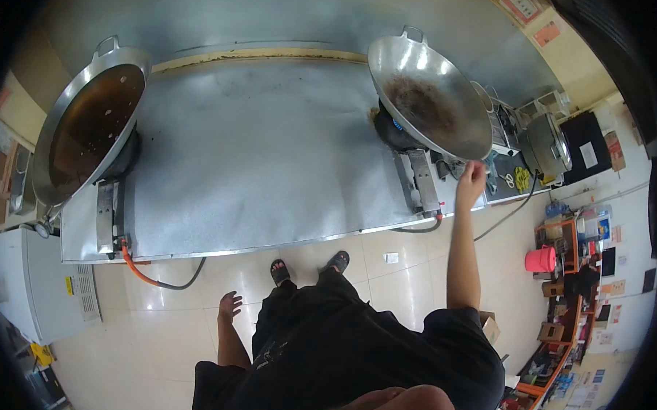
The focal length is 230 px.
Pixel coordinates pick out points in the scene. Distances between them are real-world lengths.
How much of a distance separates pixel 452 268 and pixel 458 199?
155 mm

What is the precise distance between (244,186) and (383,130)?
0.59 m

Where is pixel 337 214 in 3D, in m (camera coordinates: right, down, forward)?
(0.029, 0.030, 0.738)

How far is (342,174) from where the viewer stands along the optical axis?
0.79 m

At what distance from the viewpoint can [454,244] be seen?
17.58 inches

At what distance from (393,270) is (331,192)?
119.6 centimetres

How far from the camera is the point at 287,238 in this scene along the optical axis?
675 mm

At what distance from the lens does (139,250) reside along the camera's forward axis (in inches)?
20.70

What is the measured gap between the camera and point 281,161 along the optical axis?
0.75m

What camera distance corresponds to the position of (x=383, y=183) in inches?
32.13

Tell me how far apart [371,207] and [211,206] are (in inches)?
20.94

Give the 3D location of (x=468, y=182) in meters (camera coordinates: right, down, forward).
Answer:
(0.321, -0.051, 0.442)

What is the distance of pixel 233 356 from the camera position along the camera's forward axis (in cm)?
40.8

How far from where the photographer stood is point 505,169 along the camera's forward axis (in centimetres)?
109.7

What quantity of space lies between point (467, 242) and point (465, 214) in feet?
0.21

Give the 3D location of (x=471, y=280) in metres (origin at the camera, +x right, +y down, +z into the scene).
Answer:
(0.317, 0.165, 0.403)

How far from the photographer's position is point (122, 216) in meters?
0.53

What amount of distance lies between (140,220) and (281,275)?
955mm
